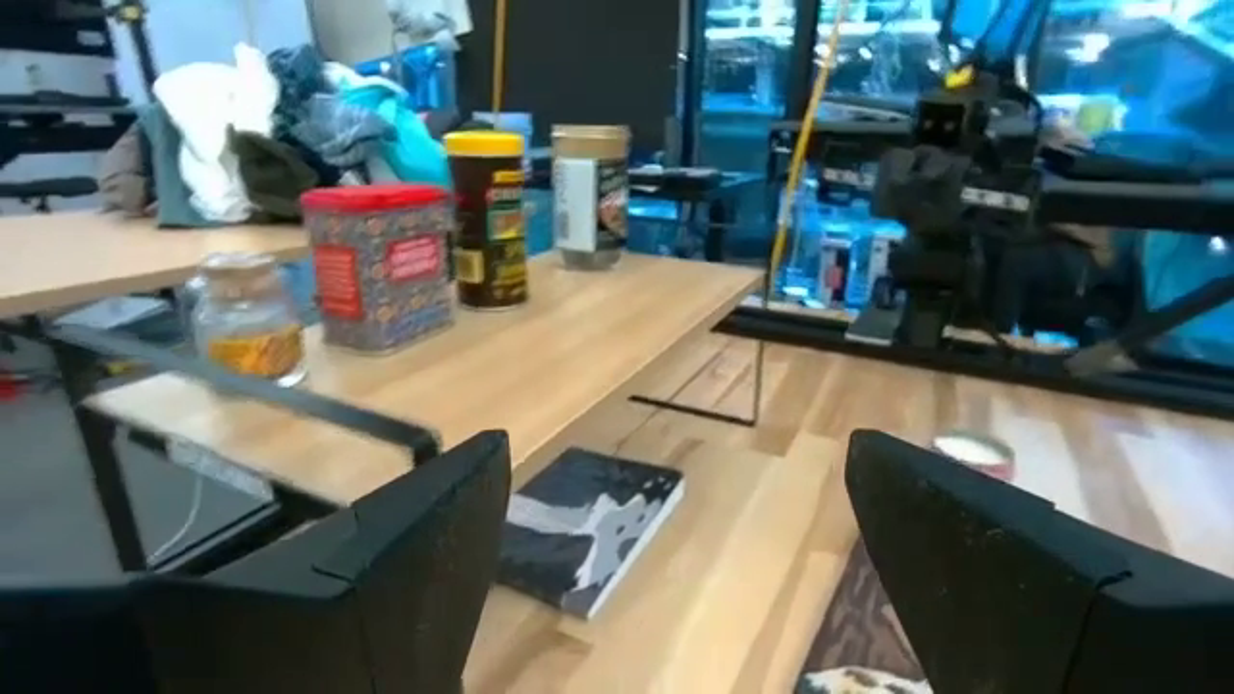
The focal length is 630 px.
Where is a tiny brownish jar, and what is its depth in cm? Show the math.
Position in the image: (486, 151)
Edge pixels: (484, 131), (489, 308)
Apparent span = √((489 - 484)² + (308 - 131)²) = 177 px
Real span ≈ 10.6 cm
Depth = focal length × real span / apparent span = 630 × 10.6 / 177 = 37.7 cm
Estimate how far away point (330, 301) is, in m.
0.307
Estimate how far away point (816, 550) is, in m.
0.407
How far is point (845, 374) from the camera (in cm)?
69.2
